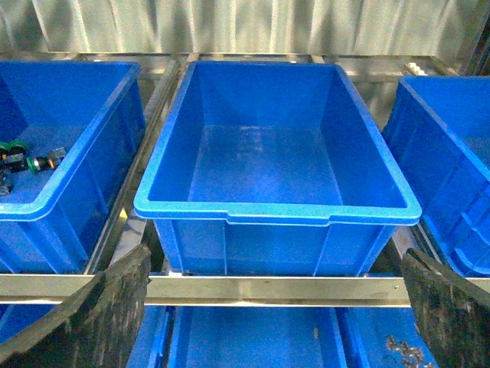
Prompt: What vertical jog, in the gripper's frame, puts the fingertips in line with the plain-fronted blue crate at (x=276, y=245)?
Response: Down by 0.216 m

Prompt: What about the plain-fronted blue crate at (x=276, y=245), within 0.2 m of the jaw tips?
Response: No

